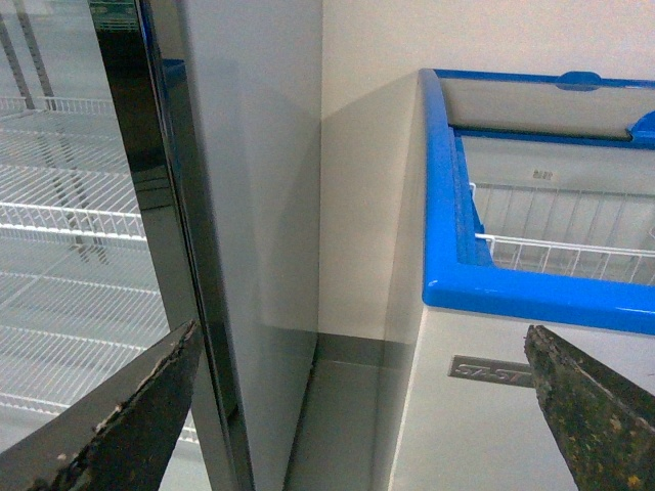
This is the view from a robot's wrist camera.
**Question:** In terms of distance to the camera, which is greater: the surface at [76, 109] or the surface at [445, 402]?
**Answer:** The surface at [76, 109]

**Question:** In terms of distance to the camera, which is greater: the surface at [338, 127] or the surface at [547, 388]?
**Answer:** The surface at [338, 127]

**Question:** In terms of distance to the camera, which is greater: the surface at [184, 303] or the surface at [71, 449]?
**Answer:** The surface at [184, 303]

